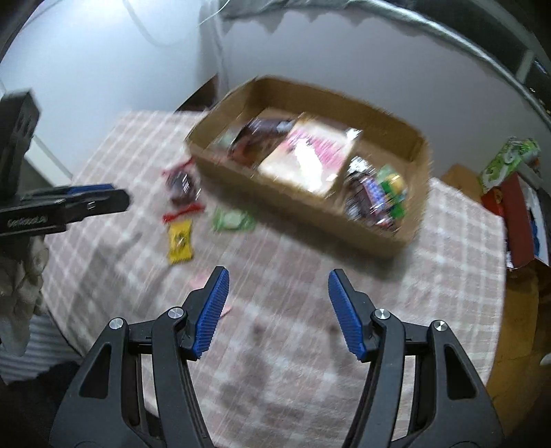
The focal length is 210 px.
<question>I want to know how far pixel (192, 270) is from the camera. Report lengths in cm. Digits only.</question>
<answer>21.2</answer>
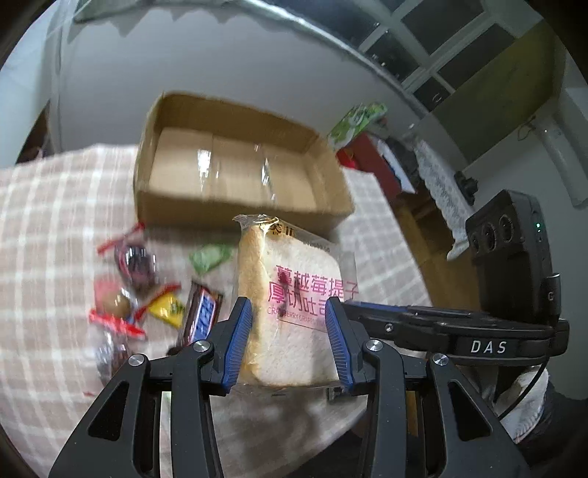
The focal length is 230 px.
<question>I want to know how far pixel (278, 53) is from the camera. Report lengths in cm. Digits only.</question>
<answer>49.8</answer>
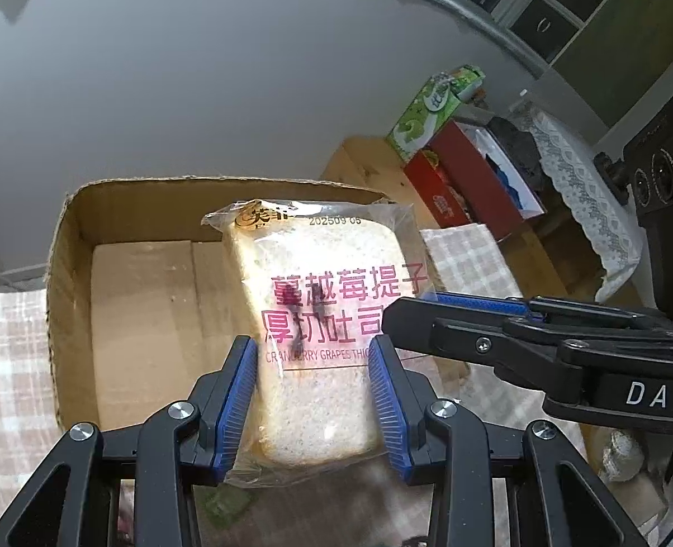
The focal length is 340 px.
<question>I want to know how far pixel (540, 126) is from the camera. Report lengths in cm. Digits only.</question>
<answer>99.6</answer>
